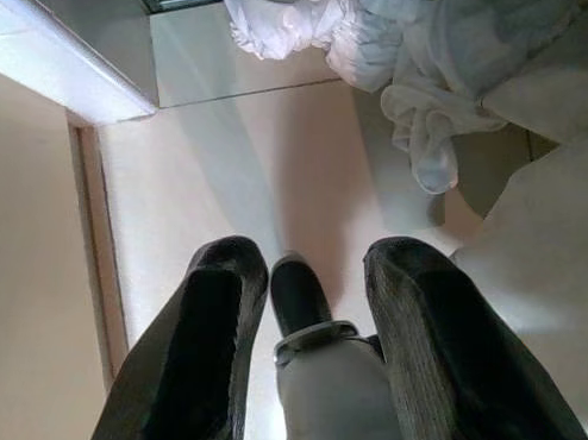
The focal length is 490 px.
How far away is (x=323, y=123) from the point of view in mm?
643

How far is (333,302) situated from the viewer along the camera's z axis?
66.2 centimetres

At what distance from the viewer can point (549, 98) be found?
1.605ft

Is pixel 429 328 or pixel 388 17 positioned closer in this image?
pixel 429 328

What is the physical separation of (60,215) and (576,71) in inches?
22.26

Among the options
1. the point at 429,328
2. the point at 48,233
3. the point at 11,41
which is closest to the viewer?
the point at 429,328

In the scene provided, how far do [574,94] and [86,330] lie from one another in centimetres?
60.5

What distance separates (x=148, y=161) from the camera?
654 millimetres

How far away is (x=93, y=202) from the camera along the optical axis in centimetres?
65.2

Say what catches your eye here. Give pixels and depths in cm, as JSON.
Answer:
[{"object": "floor", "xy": [214, 164], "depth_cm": 65.5}]

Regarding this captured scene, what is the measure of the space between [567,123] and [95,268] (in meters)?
0.58

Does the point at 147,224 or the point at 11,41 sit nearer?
the point at 11,41

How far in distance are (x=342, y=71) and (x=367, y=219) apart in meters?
0.20

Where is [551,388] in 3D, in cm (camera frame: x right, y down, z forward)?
(3.5, 2.3, 6.8)

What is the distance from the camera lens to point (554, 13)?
579mm

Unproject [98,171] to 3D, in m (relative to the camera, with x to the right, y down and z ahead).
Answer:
(-0.267, -0.066, 0.651)

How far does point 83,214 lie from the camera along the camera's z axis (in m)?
0.64

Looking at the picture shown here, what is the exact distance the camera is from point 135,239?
2.155 feet
